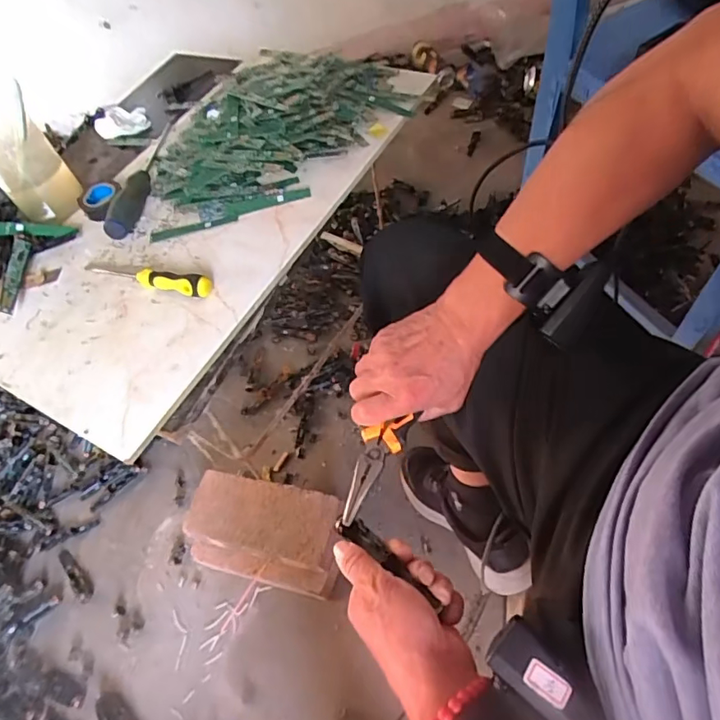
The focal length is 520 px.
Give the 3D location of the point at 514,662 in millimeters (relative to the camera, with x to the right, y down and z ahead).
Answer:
(87, 170, 292)

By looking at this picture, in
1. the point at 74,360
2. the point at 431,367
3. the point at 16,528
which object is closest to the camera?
the point at 431,367

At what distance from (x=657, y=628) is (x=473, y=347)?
22.8 centimetres

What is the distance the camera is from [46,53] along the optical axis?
1.148 metres

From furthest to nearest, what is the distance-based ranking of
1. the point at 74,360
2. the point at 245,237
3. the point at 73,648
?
the point at 73,648
the point at 245,237
the point at 74,360

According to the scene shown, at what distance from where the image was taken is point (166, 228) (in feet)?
1.871

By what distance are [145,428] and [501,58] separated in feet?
3.454

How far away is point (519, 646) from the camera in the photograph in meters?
0.296

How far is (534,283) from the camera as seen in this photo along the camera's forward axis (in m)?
0.383

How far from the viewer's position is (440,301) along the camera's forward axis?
44.3cm

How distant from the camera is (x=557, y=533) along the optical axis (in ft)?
1.307

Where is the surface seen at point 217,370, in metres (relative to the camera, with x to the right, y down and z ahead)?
(-0.132, 0.010, 0.481)

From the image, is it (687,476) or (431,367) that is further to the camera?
(431,367)

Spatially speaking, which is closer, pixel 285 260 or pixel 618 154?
pixel 618 154

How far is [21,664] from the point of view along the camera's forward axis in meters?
0.736

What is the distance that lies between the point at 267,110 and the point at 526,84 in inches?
27.82

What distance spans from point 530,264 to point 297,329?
2.206 feet

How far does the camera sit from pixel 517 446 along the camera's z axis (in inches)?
17.11

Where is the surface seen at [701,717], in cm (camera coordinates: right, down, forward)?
(15.1, 15.8, 22.9)

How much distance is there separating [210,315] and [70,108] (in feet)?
3.497

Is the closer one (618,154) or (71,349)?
(618,154)

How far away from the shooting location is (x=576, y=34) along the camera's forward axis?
0.648 m

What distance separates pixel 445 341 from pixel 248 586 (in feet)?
1.798
